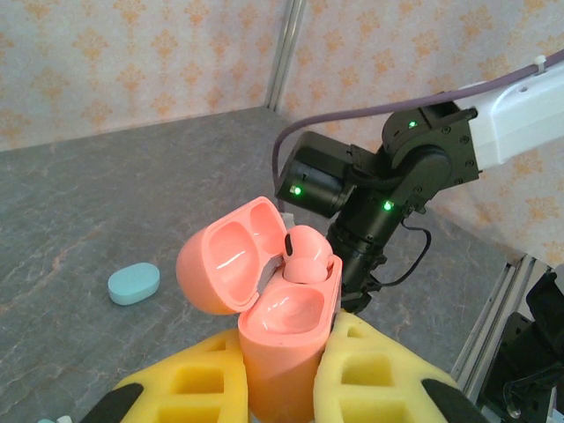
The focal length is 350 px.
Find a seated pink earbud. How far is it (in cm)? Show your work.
Position in the image: (308, 251)
Endpoints: (284, 253), (330, 256)
Span in pixels = √((330 - 284)² + (256 - 253)²) = 46 px
Physical span ≈ 1.4 cm
Depth = focal length × physical span / span in pixels = 350 × 1.4 / 46 = 10.7 cm
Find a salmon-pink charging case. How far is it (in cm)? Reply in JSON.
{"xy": [285, 325], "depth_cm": 8.3}
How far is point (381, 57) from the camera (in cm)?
77.5
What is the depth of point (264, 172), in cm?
70.4
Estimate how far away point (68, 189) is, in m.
0.528
